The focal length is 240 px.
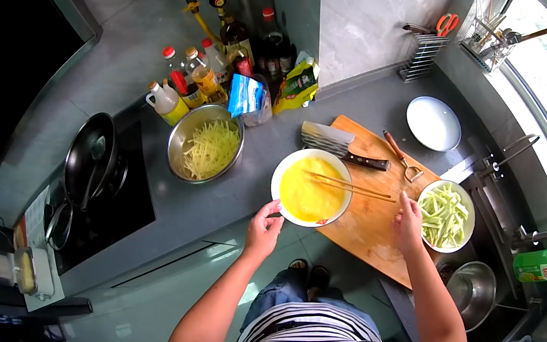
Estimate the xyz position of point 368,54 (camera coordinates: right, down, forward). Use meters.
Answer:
(0.283, -0.367, 0.627)

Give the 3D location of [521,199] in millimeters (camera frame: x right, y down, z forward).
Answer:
(865, 103, 480)

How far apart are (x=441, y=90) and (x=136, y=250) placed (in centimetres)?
123.6

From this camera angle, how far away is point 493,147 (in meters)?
0.552

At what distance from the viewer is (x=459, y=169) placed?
588mm

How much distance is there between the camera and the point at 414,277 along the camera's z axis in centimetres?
37.2

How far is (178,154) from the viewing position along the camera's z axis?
0.664 meters

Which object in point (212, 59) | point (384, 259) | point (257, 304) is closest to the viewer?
point (384, 259)

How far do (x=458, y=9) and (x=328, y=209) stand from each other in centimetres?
77.8

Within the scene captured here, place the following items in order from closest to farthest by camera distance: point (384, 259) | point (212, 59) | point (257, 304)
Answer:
point (384, 259)
point (257, 304)
point (212, 59)

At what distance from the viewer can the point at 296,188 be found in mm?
612

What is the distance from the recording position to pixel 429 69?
69.5 cm

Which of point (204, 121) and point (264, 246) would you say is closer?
point (264, 246)

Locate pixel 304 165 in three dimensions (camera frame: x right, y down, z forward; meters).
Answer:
(0.083, -0.015, 0.626)

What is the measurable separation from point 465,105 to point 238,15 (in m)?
0.874

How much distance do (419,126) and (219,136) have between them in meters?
0.607

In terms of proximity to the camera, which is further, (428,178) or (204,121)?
(204,121)

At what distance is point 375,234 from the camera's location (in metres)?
0.558

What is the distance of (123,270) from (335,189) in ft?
2.535

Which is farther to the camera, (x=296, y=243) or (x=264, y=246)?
(x=296, y=243)

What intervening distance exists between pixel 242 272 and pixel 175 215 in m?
0.364

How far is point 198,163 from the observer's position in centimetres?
67.4

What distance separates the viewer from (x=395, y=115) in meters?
0.685
